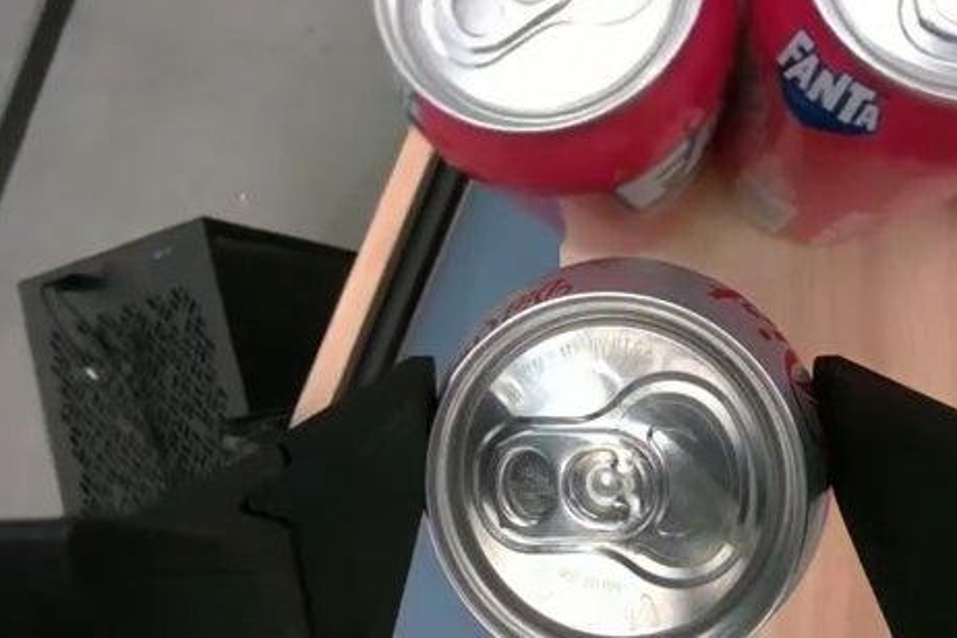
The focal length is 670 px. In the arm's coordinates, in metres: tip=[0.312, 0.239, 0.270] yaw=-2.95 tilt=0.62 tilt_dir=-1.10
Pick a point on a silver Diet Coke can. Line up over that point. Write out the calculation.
Silver Diet Coke can: at (620, 442)
Going straight down, the gripper lands at: (624, 388)
Gap right in the image ≈ 0.000 m
Gap up in the image ≈ -0.009 m
Image right, in the arm's axes = (cos(yaw), sin(yaw)) = (cos(-2.95), sin(-2.95)) = (-0.982, -0.190)
Image up, in the arm's axes = (-sin(yaw), cos(yaw)) = (0.190, -0.982)
Move = gap right × image right + gap up × image up = 0.000 × (-0.982, -0.190) + (-0.009) × (0.190, -0.982) = (-0.002, 0.009) m
Target = tip + move = (0.312, 0.239) + (-0.002, 0.009) = (0.310, 0.248) m
Distance to move = √((-0.002)² + 0.009²) = 0.009 m
Lined up before moving (within 0.02 m)? 0.009 < 0.02, so yes
